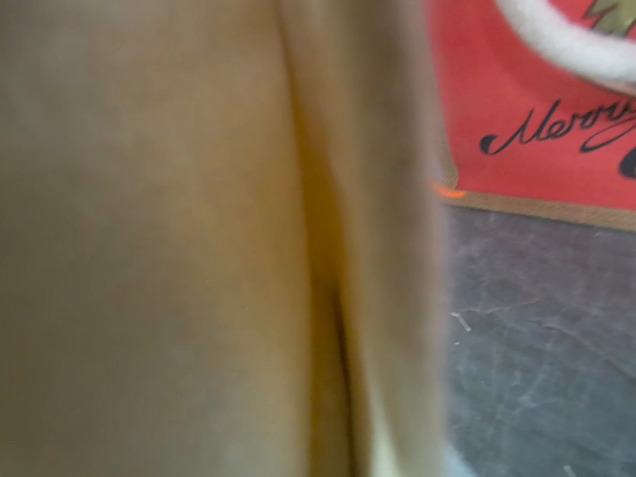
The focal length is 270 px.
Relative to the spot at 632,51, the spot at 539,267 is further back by 83 mm.
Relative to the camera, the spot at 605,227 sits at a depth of 167 mm.
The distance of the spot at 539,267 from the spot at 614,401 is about 73 mm.
